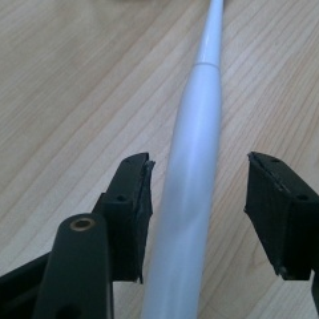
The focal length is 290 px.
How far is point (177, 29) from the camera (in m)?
0.180
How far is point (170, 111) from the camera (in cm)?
16.8
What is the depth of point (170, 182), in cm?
14.5
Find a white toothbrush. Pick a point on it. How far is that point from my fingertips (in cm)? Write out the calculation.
Where the fingertips would meet: pixel (196, 164), depth ≈ 11.2 cm
White toothbrush: pixel (190, 186), depth ≈ 14.2 cm
Forward = object depth - fingertip depth = 14.2 - 11.2 = 3.0 cm
Right of the fingertips ≈ 0.0 cm
Down from the fingertips ≈ 1.1 cm
Distance = √(forward² + right² + down²) = √(3.0² + 0.0² + 1.1²) = 3.2 cm
